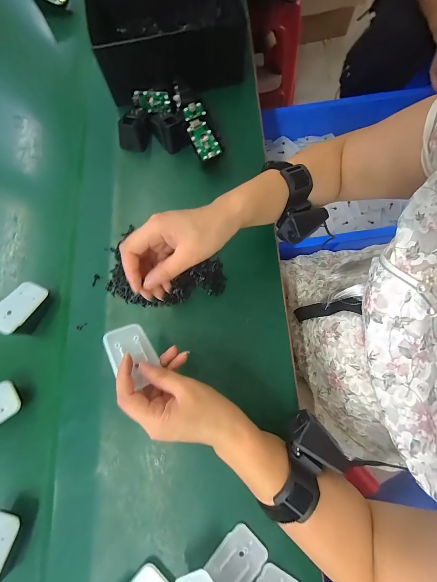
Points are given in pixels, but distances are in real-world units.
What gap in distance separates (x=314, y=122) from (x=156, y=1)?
0.431 m

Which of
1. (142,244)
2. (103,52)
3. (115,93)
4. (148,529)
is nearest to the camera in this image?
(142,244)

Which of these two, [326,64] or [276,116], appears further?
[326,64]

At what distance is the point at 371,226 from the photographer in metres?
0.638

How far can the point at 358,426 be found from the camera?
36.2 cm

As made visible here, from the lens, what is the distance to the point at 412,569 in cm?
20.0

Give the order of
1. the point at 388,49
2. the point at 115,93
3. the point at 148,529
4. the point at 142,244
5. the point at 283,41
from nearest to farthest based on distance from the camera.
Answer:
the point at 142,244 → the point at 148,529 → the point at 115,93 → the point at 388,49 → the point at 283,41

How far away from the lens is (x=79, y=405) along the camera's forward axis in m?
0.305

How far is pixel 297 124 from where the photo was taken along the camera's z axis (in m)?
0.657

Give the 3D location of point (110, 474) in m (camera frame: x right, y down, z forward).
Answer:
(-0.127, 0.216, 0.291)

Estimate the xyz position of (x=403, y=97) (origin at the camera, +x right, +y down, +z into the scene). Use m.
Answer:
(0.456, -0.477, 0.609)

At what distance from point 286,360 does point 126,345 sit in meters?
0.194

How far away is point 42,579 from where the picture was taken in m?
0.275

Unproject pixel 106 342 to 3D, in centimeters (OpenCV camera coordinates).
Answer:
(-11.8, 5.5, 25.9)

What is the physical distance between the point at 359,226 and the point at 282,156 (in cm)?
27.7

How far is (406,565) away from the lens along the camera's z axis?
202mm

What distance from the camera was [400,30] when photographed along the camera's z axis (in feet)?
1.887

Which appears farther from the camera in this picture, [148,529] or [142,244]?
[148,529]

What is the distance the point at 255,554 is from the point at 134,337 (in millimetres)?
266

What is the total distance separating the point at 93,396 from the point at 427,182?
1.338ft

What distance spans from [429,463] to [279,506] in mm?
129

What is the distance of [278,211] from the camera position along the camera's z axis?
29.5 centimetres

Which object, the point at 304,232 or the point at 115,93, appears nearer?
the point at 304,232
